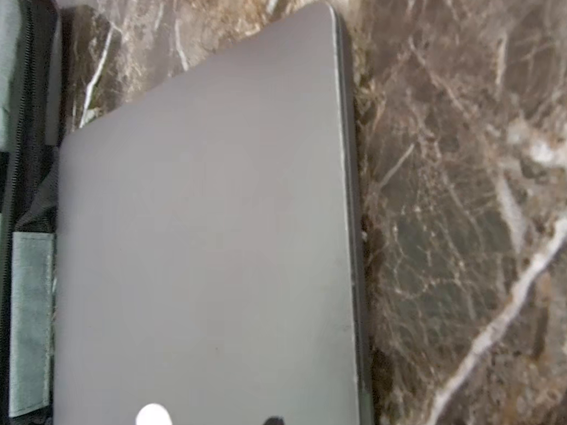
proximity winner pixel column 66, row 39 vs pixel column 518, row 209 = pixel column 518, row 209
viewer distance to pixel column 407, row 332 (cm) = 11.3
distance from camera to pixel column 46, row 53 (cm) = 28.8
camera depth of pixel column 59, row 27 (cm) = 29.6
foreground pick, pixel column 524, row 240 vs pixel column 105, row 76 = pixel column 524, row 240
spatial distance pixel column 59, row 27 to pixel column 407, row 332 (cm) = 30.6
